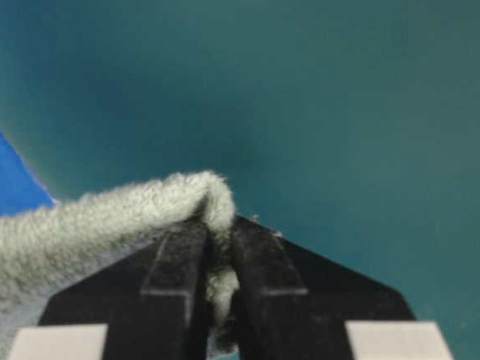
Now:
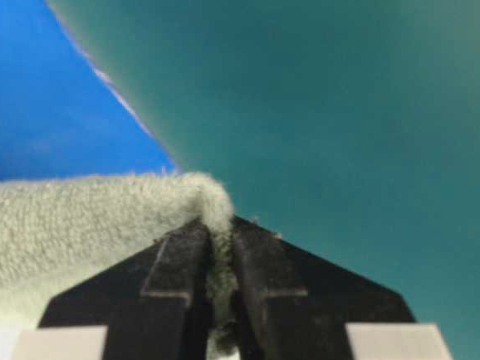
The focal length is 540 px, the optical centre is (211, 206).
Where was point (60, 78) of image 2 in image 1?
[20, 207]
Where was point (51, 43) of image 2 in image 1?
[12, 180]
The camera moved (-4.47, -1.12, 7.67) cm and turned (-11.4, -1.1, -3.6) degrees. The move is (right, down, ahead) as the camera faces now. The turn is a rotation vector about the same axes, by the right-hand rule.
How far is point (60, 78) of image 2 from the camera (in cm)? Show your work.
In image 1: (20, 207)
Lens distortion: small
Corrected for the turn = (20, 207) rotated by (11.4, 1.1, 3.6) degrees = (31, 87)
Parallax in x = 31 - 60 = -29 px
Pixels from centre = 31 - 211 = -180 px
Depth = (focal length · move right - pixels from centre · move ahead) / parallax = (540 · (-4.47) - (-180) · 7.67) / (-29) = (-2413.8 - (-1380.6)) / (-29) = -1033.2 / (-29) = 35.6 cm
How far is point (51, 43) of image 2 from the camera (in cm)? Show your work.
In image 1: (12, 180)
Lens distortion: small
Corrected for the turn = (12, 180) rotated by (11.4, 1.1, 3.6) degrees = (23, 58)
Parallax in x = 23 - 51 = -28 px
Pixels from centre = 23 - 211 = -188 px
Depth = (focal length · move right - pixels from centre · move ahead) / parallax = (540 · (-4.47) - (-188) · 7.67) / (-28) = (-2413.8 - (-1441.96)) / (-28) = -971.84 / (-28) = 34.7 cm
